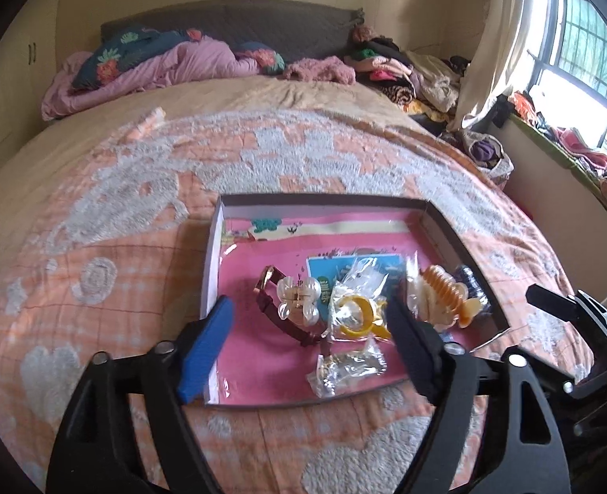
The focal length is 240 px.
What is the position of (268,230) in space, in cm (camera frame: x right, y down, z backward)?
(-4.2, -2.0, -29.3)

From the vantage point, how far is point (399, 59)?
1.230 meters

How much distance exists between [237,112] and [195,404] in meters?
0.683

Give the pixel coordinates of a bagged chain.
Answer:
(348, 368)

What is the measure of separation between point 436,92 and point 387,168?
1.352m

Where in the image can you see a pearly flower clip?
[300, 300]

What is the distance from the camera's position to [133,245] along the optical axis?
23.5cm

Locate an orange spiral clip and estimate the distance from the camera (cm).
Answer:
(443,289), 21.4 cm

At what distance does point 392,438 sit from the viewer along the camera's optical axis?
0.496 feet

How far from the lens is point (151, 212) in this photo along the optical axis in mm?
283

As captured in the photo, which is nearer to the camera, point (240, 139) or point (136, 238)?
point (136, 238)

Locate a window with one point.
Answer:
(586,37)

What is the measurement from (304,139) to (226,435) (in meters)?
0.528

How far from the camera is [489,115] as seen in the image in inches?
48.68

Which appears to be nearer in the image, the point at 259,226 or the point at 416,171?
the point at 259,226

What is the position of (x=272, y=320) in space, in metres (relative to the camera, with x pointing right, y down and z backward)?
(-0.025, 0.060, -0.194)

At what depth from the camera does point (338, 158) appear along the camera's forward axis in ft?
1.512

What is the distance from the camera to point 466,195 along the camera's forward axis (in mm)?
443

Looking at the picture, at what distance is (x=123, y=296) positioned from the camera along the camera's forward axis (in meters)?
0.200

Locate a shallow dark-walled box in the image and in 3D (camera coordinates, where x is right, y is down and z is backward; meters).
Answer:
[443, 233], at (0.200, -0.018, -0.308)

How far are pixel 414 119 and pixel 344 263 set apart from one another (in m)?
1.562

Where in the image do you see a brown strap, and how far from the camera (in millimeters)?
(283, 325), 191 millimeters

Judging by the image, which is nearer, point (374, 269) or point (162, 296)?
point (162, 296)
